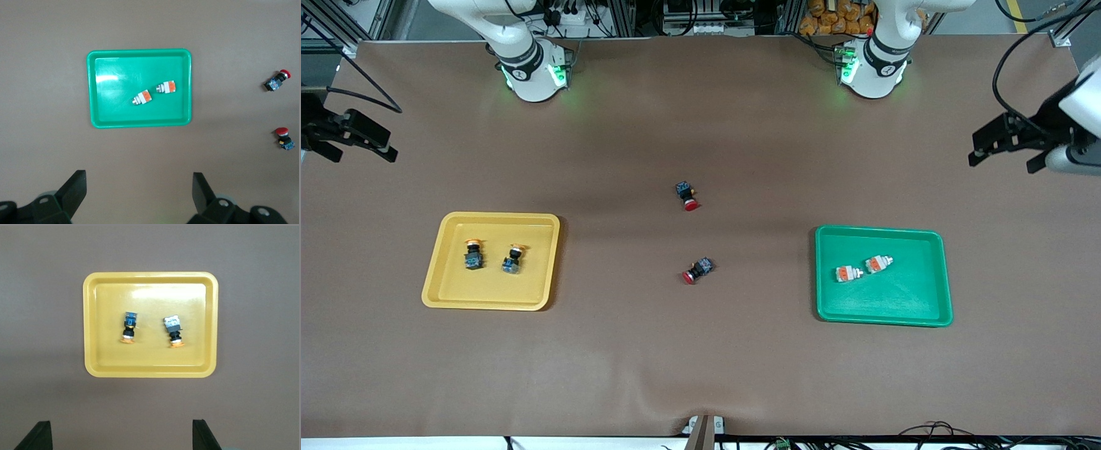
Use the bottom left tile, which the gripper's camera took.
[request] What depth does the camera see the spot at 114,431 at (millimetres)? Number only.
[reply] 654
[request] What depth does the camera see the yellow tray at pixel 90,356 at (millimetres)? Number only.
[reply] 610
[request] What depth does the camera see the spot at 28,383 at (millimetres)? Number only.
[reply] 638
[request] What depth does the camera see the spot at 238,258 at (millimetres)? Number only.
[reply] 610
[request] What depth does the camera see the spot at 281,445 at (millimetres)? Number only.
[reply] 662
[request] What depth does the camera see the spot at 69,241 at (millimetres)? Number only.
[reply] 602
